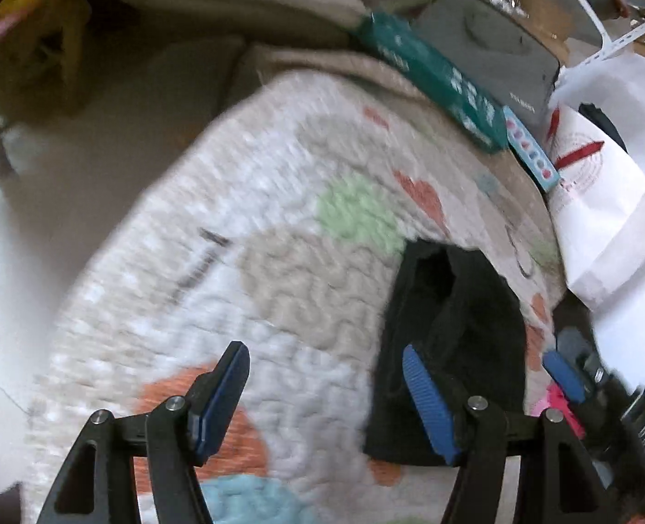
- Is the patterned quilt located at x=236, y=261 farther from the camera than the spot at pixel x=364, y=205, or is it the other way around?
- the spot at pixel x=364, y=205
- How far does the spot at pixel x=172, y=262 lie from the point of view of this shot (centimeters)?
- ~16.5 centimeters
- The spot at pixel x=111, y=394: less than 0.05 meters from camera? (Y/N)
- N
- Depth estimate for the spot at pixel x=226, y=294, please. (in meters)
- ~0.165 meters
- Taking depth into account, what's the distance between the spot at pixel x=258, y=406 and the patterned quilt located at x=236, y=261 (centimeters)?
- ~9.1 centimeters
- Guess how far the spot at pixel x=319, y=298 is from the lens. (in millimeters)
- ~192 millimeters
